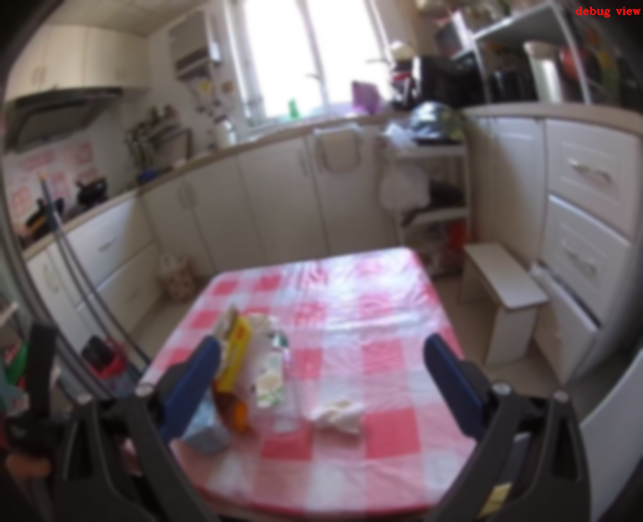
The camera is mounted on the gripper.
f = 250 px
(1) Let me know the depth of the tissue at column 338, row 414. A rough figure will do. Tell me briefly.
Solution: Somewhere near 24 cm.
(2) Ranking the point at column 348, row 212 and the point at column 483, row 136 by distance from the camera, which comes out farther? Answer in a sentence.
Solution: I think the point at column 348, row 212.
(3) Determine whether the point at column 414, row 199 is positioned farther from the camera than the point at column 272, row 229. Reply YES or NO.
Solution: NO.
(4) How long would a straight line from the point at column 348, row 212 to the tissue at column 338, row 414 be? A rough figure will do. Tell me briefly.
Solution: Best guess: 112 cm.
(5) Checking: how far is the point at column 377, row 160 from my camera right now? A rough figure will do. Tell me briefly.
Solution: 110 cm from the camera.
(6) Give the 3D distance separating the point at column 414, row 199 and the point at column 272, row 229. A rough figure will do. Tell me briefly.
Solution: Estimated: 78 cm.
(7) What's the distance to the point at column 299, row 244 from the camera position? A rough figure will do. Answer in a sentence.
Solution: That's 139 cm.
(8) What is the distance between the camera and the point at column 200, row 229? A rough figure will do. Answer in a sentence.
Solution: It's roughly 137 cm from the lens.
